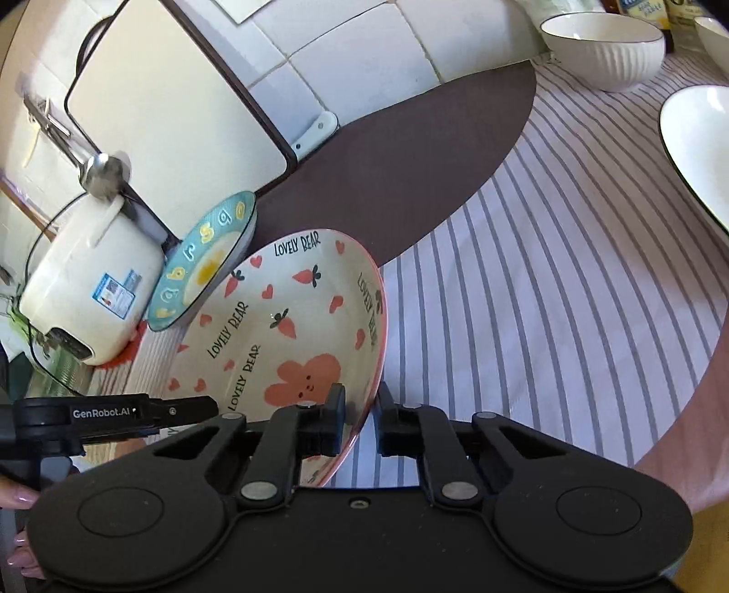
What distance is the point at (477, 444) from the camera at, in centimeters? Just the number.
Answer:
8.3
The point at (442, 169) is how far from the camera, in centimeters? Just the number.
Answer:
23.9
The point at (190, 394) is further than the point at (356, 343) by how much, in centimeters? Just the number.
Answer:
5.5
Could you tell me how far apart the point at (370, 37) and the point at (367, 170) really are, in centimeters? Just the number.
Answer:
18.9
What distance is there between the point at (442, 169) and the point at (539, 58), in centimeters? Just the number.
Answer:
24.6
